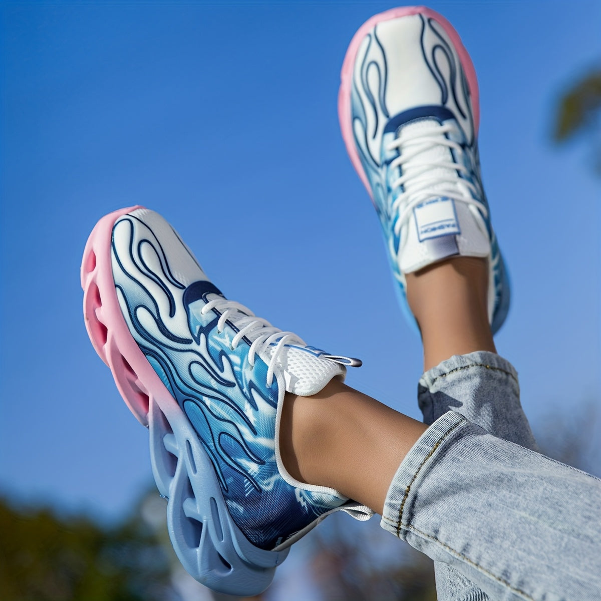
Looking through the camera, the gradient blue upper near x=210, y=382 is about 64.7 cm away.
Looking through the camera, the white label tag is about 79.6 cm away.
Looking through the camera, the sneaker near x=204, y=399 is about 64.7 cm away.
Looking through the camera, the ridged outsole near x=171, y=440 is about 66.0 cm away.
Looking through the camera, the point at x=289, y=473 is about 61.1 cm away.
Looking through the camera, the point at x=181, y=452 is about 65.0 cm away.
